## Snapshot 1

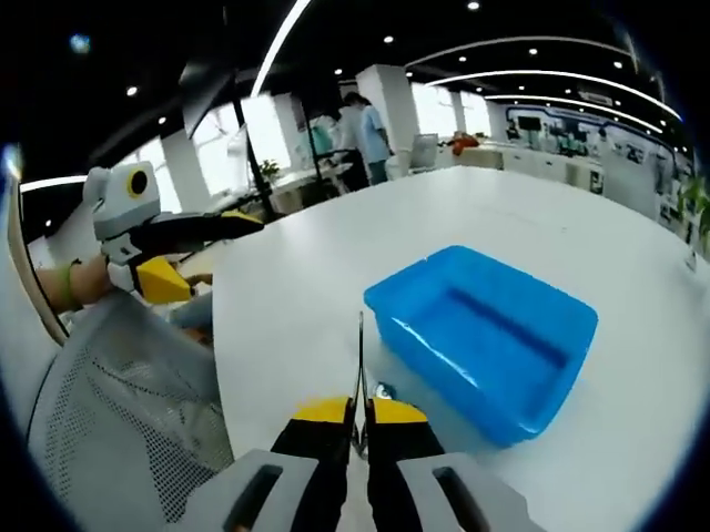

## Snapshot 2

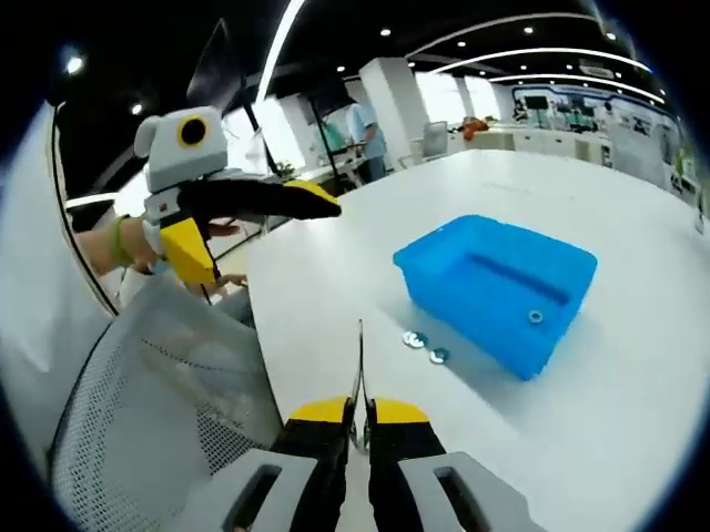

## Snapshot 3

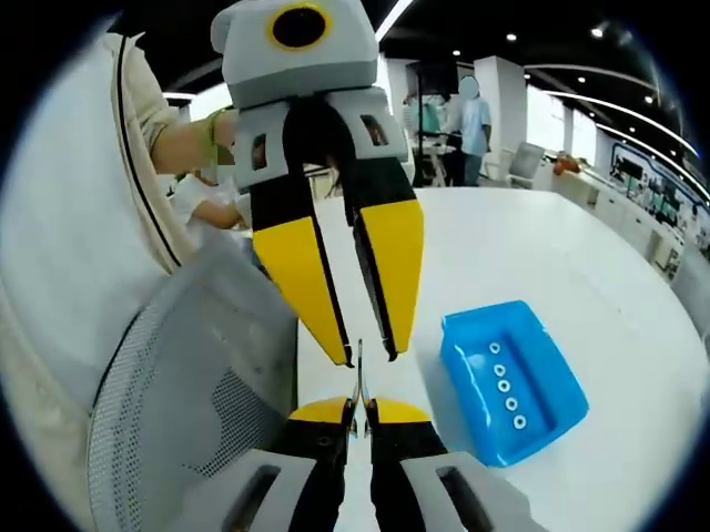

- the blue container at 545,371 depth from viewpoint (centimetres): 18.5
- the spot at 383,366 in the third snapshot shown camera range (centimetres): 25.6
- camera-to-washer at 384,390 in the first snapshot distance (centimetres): 17.1
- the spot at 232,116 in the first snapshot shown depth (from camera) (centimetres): 272.5
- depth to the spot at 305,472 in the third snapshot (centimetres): 4.6
